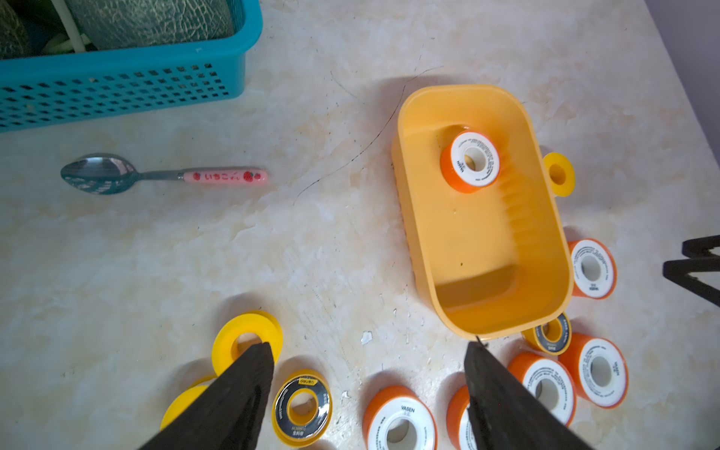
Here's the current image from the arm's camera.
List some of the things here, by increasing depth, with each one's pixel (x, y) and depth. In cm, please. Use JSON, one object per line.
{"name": "teal plastic basket", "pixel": [63, 72], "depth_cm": 16.7}
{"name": "green netted melon", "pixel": [110, 24], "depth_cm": 18.2}
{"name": "yellow tape roll", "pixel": [226, 350], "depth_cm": 22.1}
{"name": "yellow tape roll", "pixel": [295, 430], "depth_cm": 22.8}
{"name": "spoon with pink handle", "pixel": [98, 173], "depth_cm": 23.2}
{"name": "orange tape roll", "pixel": [396, 418], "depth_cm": 24.0}
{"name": "orange tape roll", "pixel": [460, 431], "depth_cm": 24.8}
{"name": "orange tape roll", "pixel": [550, 382], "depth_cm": 27.7}
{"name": "yellow tape roll", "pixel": [554, 337], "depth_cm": 29.6}
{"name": "orange tape roll", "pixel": [598, 369], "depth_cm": 29.8}
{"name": "yellow plastic container", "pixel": [494, 261], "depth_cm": 31.1}
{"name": "orange tape roll", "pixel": [471, 163], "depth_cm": 32.3}
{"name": "orange tape roll", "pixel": [595, 271], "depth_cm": 32.3}
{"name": "yellow tape roll", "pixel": [561, 172], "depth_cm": 33.8}

